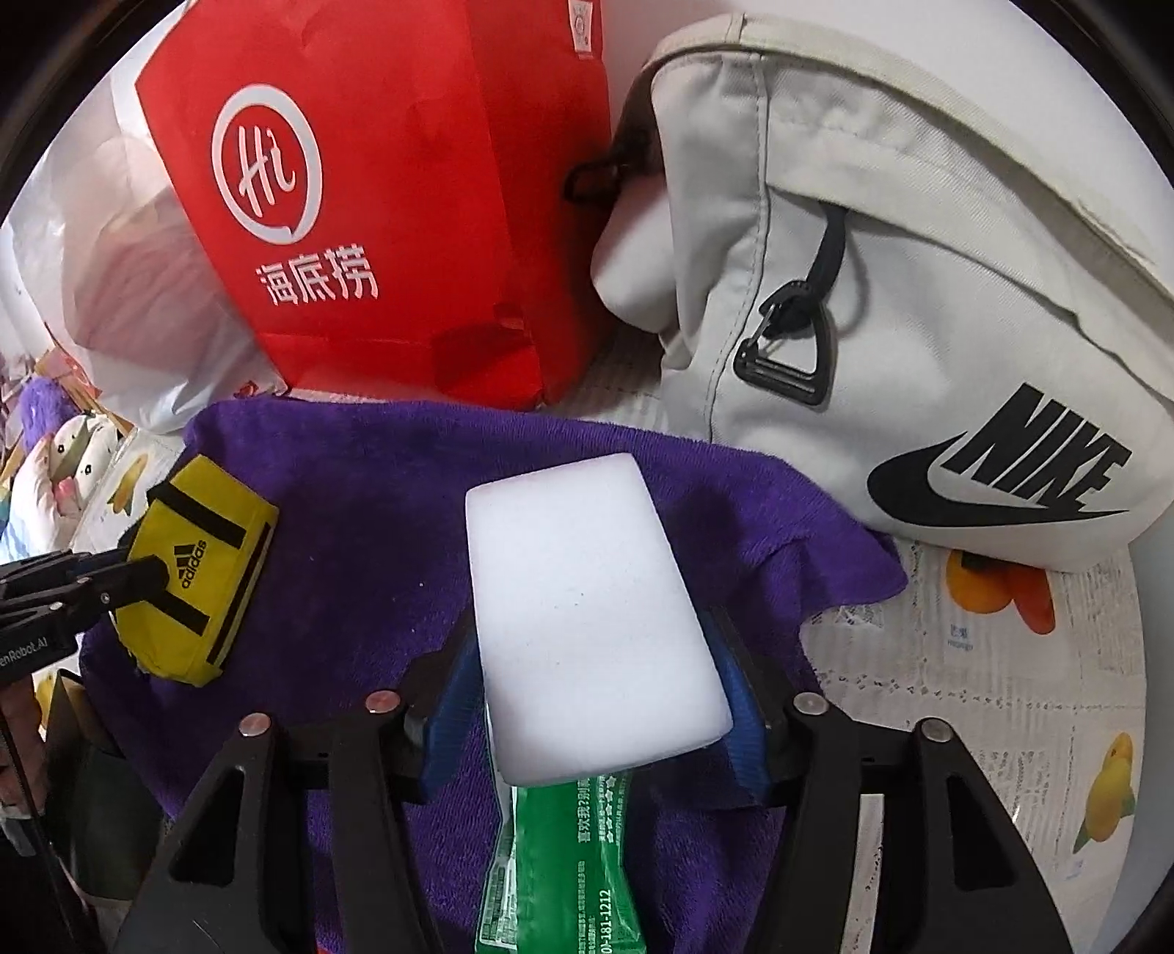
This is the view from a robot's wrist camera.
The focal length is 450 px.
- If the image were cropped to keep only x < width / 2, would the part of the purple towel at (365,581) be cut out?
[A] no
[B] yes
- [A] no
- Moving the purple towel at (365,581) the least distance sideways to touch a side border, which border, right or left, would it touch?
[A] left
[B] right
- [A] left
